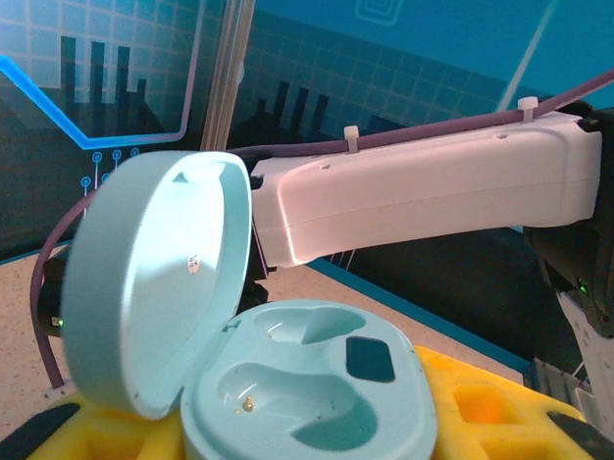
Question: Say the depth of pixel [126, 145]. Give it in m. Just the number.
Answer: 0.641

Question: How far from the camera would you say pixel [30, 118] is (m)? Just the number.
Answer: 0.490

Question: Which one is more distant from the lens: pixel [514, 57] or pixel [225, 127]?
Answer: pixel [225, 127]

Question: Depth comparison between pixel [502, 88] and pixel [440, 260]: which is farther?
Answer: pixel [440, 260]

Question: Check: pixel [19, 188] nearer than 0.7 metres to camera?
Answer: Yes.

